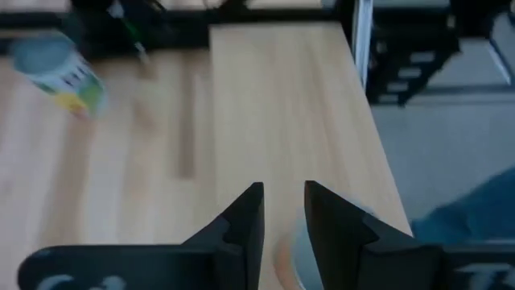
how far up or down should you move the gripper, in its own frame, to line up on the can at (x=49, y=60)?
(A) down 4.9 cm
(B) up 4.9 cm
B
how far forward must the claw go to be level with the can at (x=49, y=60)
(A) 10.6 cm
(B) 21.0 cm
(C) 2.7 cm
(D) 5.4 cm
B
I need to line up with the can at (x=49, y=60). How far sideways?
(A) right 24.9 cm
(B) left 24.9 cm
B
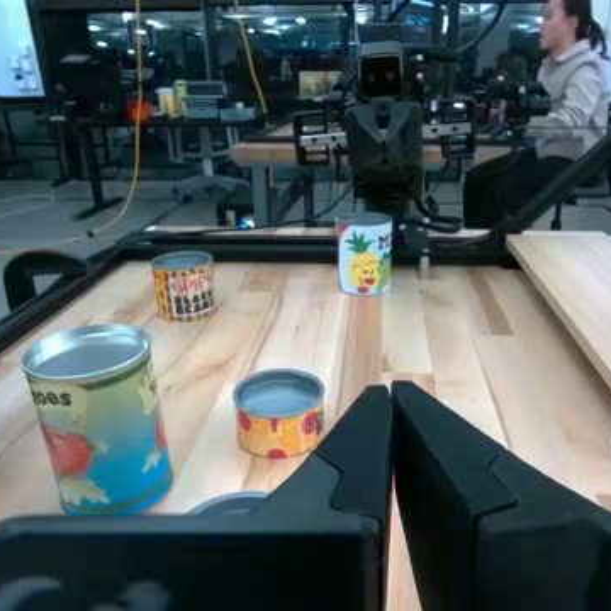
how far forward must the claw go to be level with the can at (x=87, y=365)
(A) 12.2 cm
(B) 17.4 cm
(C) 8.6 cm
B
I need to line up with the can at (x=87, y=365). How far sideways?
(A) left 14.6 cm
(B) right 14.6 cm
A
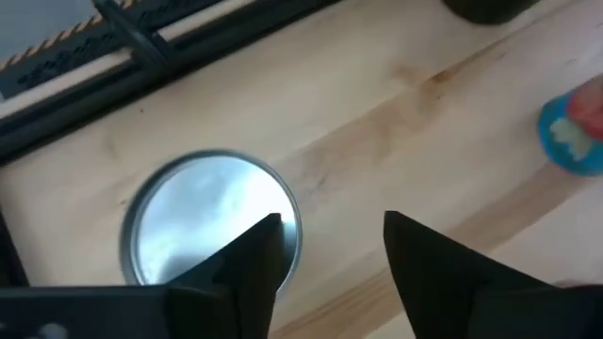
how far forward must the claw go to be level with the blue-topped can
(A) 11.4 cm
(B) 16.6 cm
A
I need to line up with the blue-topped can. How far sideways?
(A) left 17.5 cm
(B) right 17.5 cm
B
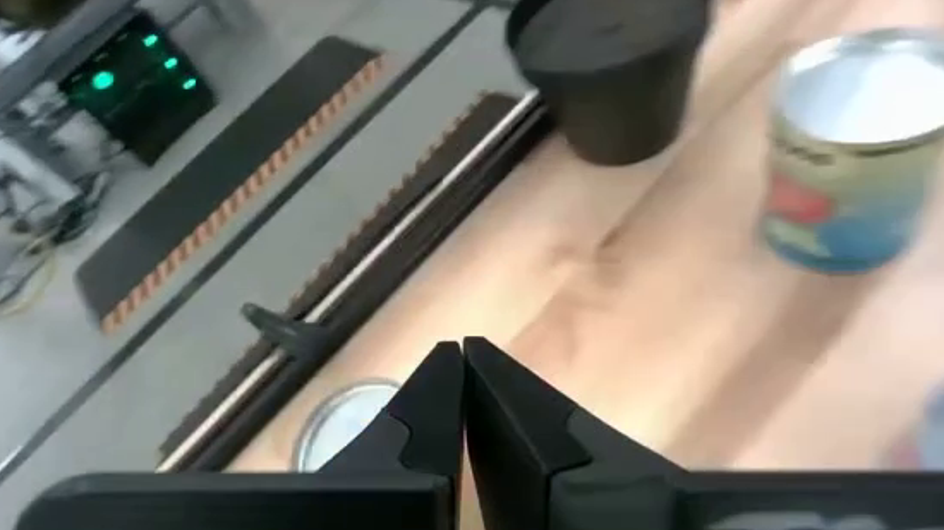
how far forward must the claw go to be level with the can at (x=860, y=108)
(A) 14.1 cm
(B) 7.9 cm
A
I need to line up with the can at (x=860, y=108). How far sideways?
(A) left 17.8 cm
(B) right 17.8 cm
B
